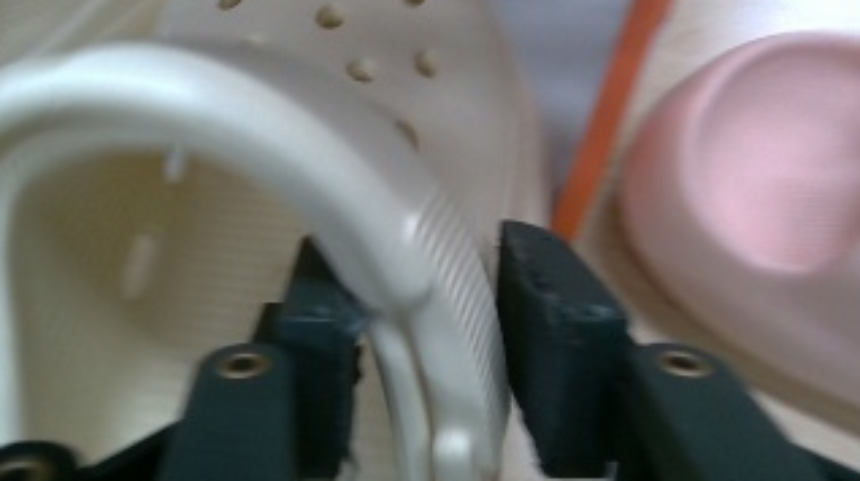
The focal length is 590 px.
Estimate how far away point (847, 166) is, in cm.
15.7
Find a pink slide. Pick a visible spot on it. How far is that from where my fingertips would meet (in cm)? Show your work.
Where the fingertips would meet: pixel (426, 274), depth: about 11.2 cm
Pink slide: pixel (788, 187), depth: about 15.7 cm
Forward = object depth - fingertip depth = 15.7 - 11.2 = 4.5 cm
Right of the fingertips: about 10.1 cm
Down from the fingertips: about -2.1 cm
Distance = sqrt(forward^2 + right^2 + down^2) = sqrt(4.5^2 + 10.1^2 + (-2.1)^2) = 11.3 cm
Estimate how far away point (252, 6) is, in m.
0.14
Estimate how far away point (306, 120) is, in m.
0.08
